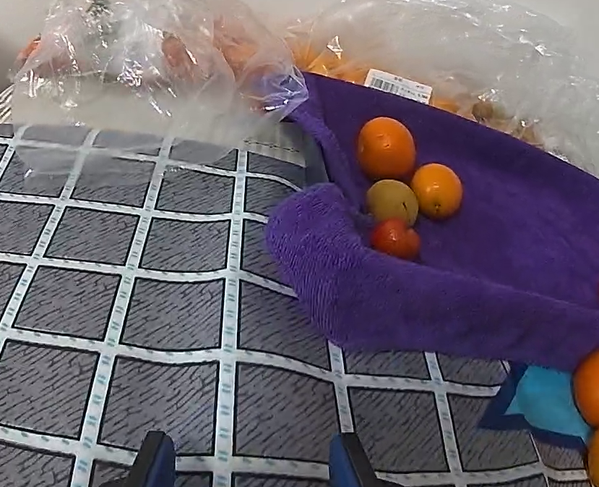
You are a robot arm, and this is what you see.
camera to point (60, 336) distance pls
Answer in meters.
Approximately 0.136 meters.

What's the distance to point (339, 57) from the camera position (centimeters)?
The depth is 37.2 centimeters.

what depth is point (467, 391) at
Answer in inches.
Maybe 6.5 inches.

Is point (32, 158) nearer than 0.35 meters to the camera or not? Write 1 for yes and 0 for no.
1

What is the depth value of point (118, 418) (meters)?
Around 0.121 meters.

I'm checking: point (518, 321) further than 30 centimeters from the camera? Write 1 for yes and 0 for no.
0

